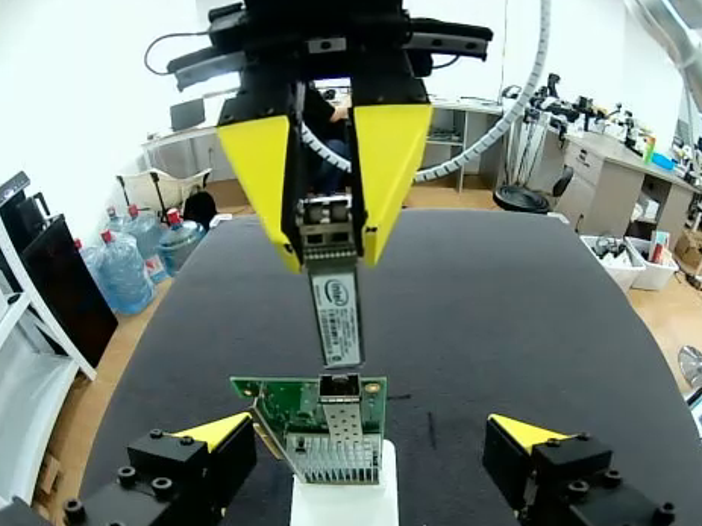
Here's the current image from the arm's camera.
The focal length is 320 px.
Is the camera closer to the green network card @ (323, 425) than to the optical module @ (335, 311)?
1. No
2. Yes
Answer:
1
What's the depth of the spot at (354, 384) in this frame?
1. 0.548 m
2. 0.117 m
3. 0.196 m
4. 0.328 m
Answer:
2
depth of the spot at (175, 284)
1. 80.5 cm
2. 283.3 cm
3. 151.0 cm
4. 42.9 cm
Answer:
4
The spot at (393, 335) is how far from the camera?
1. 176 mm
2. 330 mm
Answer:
2
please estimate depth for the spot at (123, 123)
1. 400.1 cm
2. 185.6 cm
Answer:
2
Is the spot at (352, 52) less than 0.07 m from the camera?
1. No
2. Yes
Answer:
1
